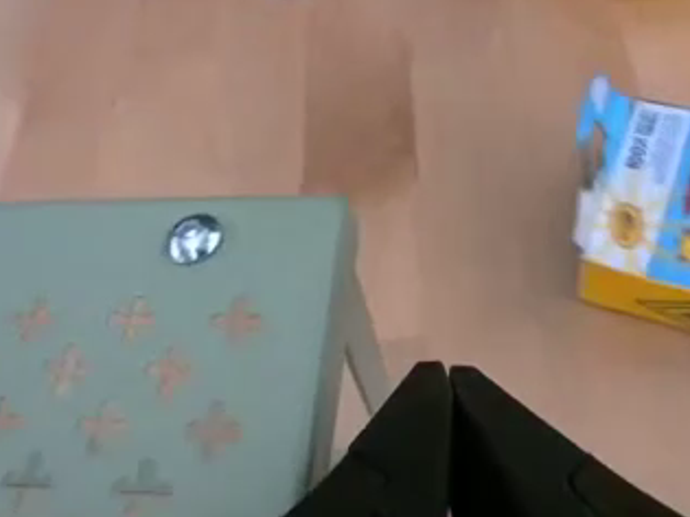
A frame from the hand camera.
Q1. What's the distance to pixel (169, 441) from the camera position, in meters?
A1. 0.090 meters

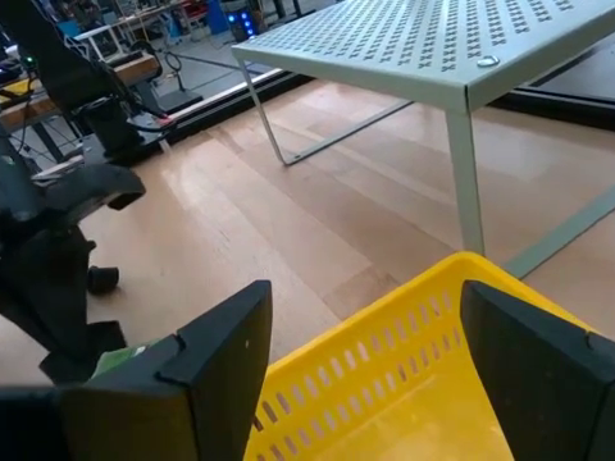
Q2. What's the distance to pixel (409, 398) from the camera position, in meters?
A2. 0.204 meters

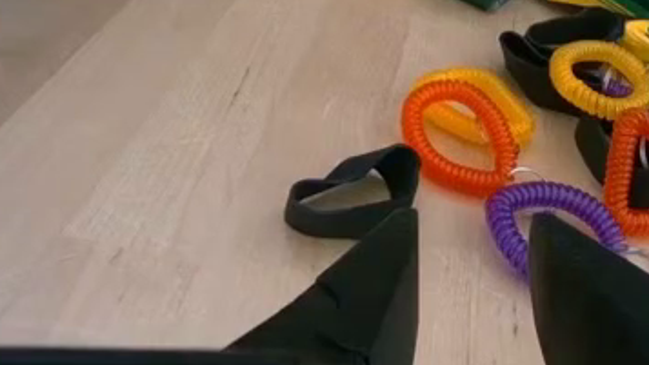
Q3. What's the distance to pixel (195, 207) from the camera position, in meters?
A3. 0.263 meters

